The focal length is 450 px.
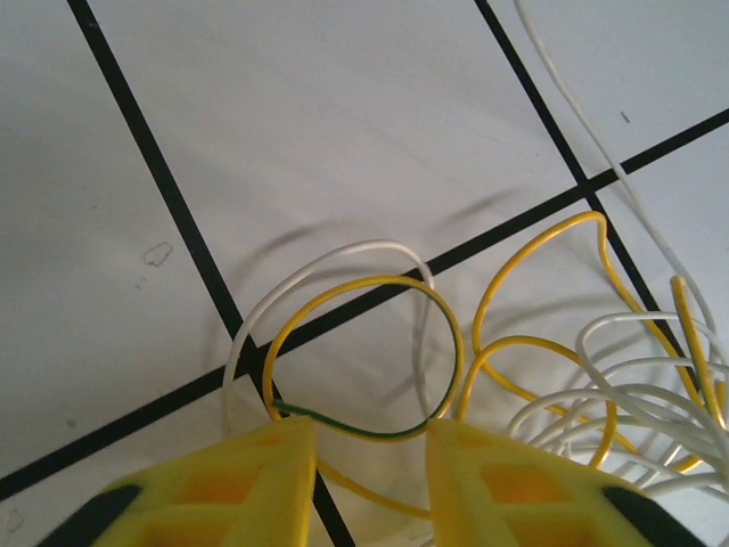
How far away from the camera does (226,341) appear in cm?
9.8

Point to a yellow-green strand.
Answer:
(354, 429)

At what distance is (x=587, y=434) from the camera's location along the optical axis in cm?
11.1

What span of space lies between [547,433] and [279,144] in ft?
0.311

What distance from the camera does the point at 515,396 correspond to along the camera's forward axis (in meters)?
0.110

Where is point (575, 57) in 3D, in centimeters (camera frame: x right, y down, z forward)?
(6.3, -6.5, 13.2)

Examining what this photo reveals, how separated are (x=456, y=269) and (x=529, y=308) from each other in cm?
2.2

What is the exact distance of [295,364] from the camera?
10.1cm

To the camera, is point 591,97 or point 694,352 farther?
point 591,97

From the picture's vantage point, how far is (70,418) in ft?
0.294

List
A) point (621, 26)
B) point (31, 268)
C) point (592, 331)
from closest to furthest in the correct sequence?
point (31, 268)
point (592, 331)
point (621, 26)

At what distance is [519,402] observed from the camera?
110 millimetres

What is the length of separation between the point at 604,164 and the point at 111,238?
0.129 m

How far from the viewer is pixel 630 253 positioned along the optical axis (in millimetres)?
124

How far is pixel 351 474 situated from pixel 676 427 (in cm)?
7.0

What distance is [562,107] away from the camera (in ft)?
0.420

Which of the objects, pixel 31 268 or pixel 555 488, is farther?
pixel 31 268

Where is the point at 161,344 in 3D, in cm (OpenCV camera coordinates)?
(-4.3, 1.5, 9.6)
